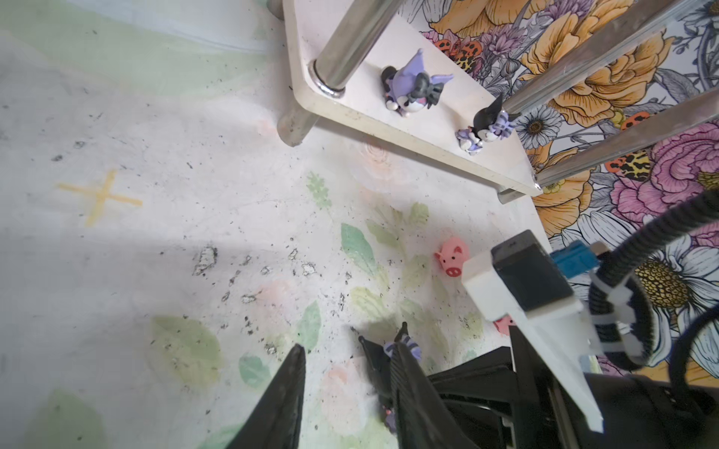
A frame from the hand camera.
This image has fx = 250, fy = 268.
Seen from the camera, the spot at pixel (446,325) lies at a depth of 26.9 centimetres.
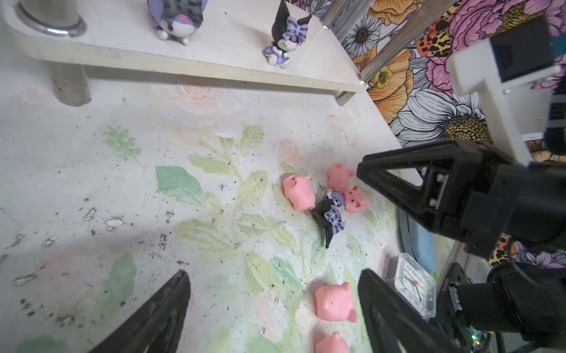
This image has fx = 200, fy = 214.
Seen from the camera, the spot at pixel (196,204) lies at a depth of 19.0 centimetres.
